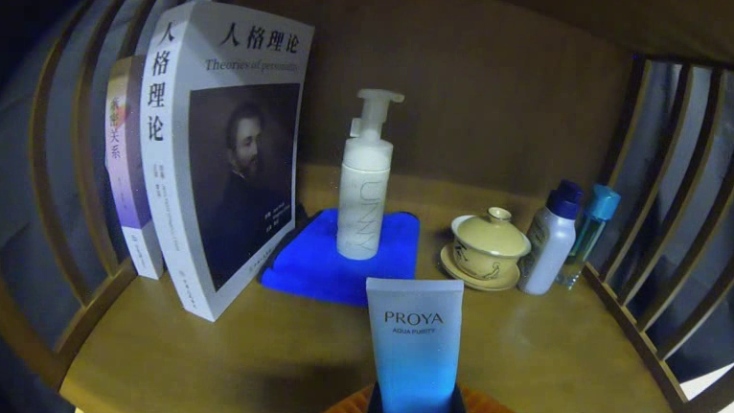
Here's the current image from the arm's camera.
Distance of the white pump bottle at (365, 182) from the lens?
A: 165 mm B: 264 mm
B
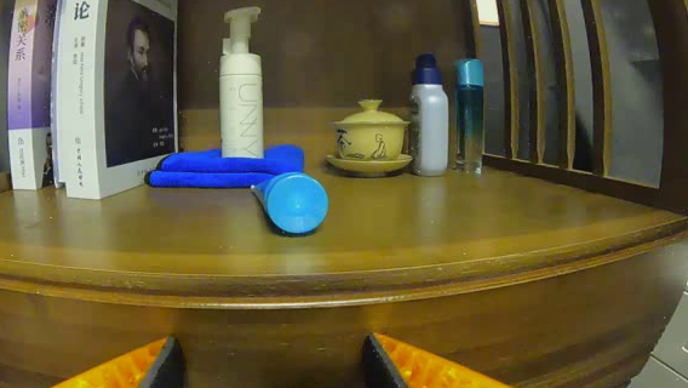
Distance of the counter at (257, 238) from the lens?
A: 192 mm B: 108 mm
A
